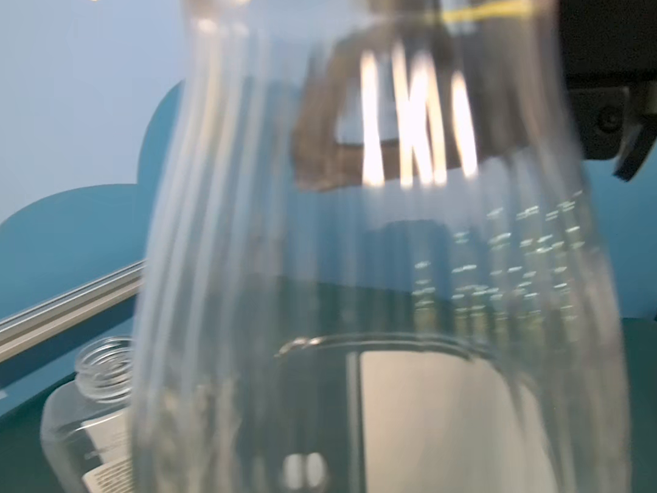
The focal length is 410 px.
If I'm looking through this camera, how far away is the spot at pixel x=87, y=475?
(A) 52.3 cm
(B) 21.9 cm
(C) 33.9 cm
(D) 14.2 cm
B
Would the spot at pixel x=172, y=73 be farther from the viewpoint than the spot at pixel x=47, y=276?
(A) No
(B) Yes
B
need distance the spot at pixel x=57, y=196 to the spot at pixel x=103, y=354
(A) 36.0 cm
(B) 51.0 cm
A
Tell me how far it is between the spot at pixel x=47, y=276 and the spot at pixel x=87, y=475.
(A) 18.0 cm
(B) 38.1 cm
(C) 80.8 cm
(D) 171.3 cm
B
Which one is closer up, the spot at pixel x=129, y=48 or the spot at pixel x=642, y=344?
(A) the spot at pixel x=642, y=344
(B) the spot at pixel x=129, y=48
A
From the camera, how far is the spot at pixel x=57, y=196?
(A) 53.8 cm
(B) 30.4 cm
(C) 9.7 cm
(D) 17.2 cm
A
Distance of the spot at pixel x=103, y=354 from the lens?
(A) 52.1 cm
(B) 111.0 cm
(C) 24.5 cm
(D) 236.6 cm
C
